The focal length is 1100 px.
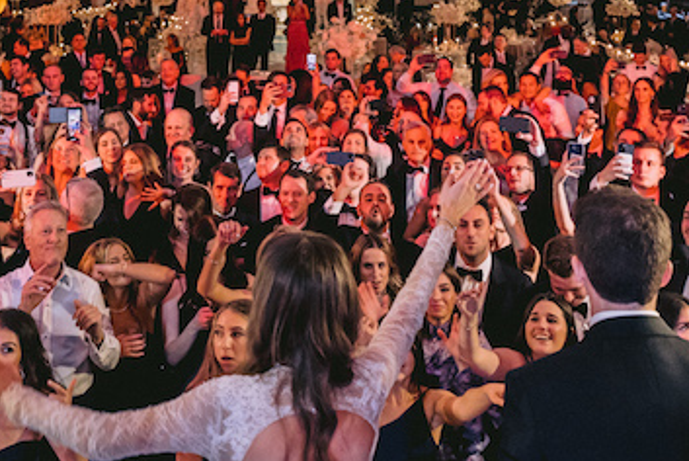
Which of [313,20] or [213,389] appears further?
[313,20]

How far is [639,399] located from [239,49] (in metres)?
11.3

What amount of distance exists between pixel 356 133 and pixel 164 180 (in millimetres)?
1048

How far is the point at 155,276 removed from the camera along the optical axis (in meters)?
3.78

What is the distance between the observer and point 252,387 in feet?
5.31

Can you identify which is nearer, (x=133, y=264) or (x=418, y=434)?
(x=418, y=434)

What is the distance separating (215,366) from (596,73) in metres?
8.00

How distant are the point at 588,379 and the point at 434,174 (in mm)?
4060

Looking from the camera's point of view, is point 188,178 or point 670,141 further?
point 670,141

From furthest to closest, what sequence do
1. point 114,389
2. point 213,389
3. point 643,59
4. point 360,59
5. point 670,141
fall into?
point 360,59 → point 643,59 → point 670,141 → point 114,389 → point 213,389

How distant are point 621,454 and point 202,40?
486 inches

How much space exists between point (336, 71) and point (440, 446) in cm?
654

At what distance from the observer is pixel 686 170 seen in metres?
5.45

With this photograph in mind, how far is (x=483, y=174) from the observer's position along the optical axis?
2.03 metres

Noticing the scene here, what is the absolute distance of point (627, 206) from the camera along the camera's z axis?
1657mm

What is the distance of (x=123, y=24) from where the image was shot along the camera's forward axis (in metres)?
14.2

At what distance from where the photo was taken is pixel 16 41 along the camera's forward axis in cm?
1120

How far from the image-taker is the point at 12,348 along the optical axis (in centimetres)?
282

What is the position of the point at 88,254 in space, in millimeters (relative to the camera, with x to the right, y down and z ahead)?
(-895, 85, 3809)

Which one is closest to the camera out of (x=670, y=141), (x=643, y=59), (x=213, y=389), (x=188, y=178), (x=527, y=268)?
(x=213, y=389)

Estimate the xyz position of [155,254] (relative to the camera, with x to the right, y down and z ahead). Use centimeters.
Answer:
(-72, 9, 418)

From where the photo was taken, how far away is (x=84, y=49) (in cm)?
1131

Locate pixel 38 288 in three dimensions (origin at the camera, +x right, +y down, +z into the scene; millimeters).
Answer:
(-890, 167, 3152)
